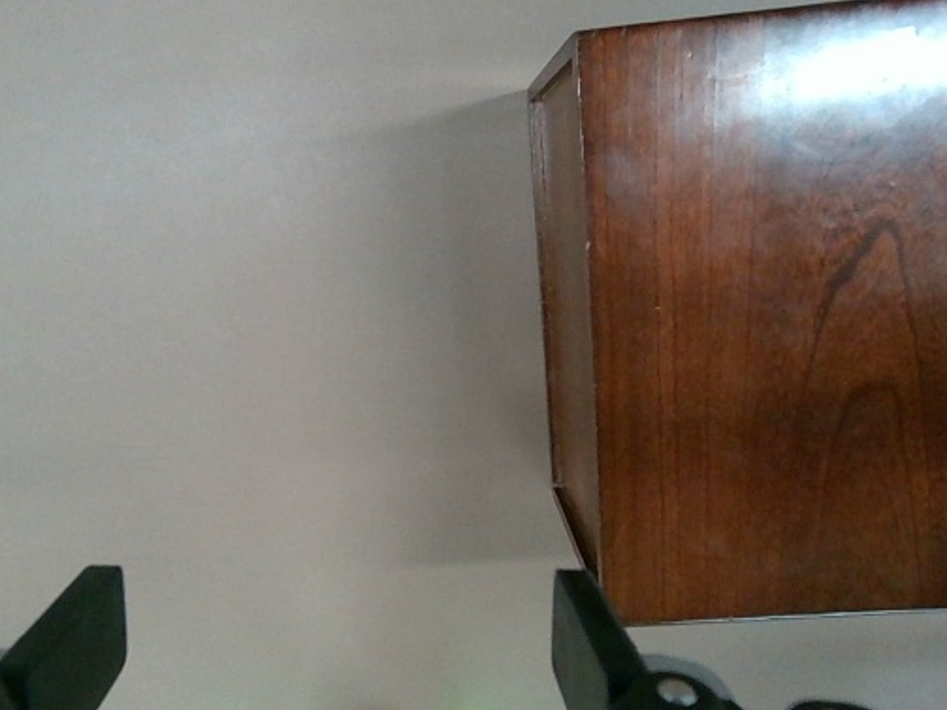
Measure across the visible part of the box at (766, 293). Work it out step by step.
Actual size: about 33.6 cm
Opposite edges: (752, 14), (784, 612)
Size in pixels = sqrt((784 - 752)^2 + (612 - 14)^2) = 599 px
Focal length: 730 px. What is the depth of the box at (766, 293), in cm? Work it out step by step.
Depth = focal length * actual size / size in pixels = 730 * 33.6 / 599 = 40.9 cm
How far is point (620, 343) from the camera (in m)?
0.406
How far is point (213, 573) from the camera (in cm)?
68.3
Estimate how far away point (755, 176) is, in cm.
38.5
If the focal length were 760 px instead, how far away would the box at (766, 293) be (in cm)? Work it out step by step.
Depth = focal length * actual size / size in pixels = 760 * 33.6 / 599 = 42.6 cm
